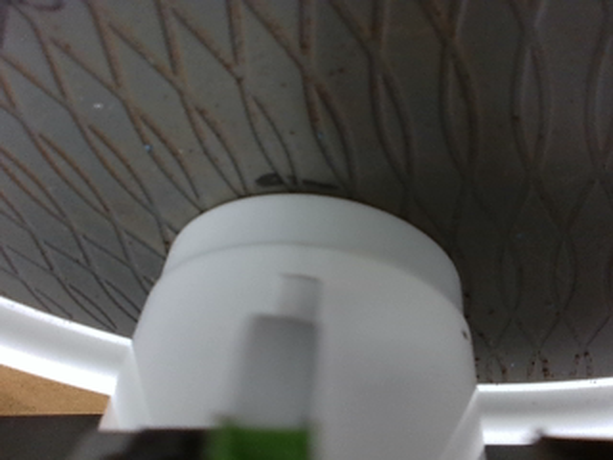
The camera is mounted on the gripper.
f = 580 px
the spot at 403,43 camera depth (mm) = 79
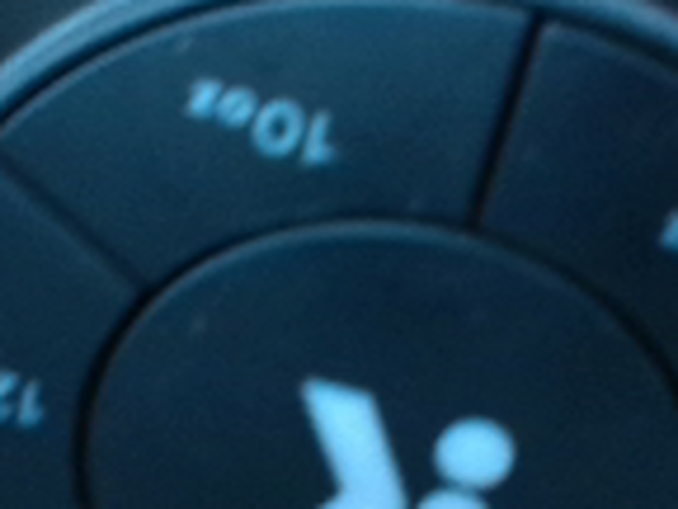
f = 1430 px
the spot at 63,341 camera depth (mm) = 88
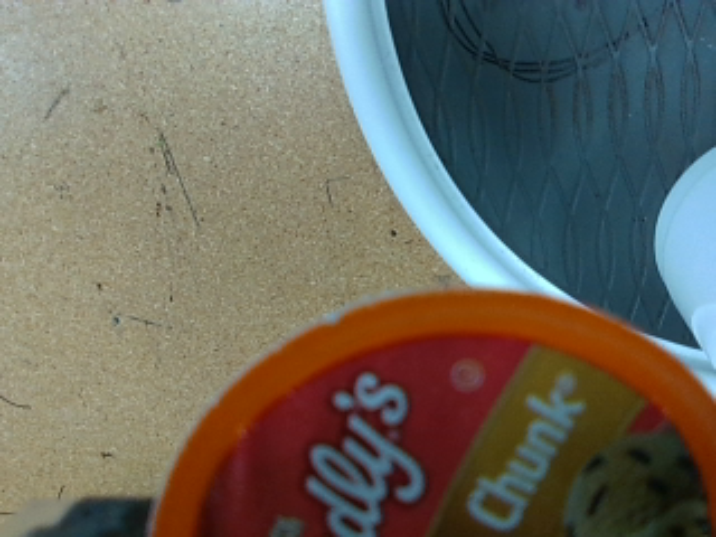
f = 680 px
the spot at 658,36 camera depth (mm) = 190
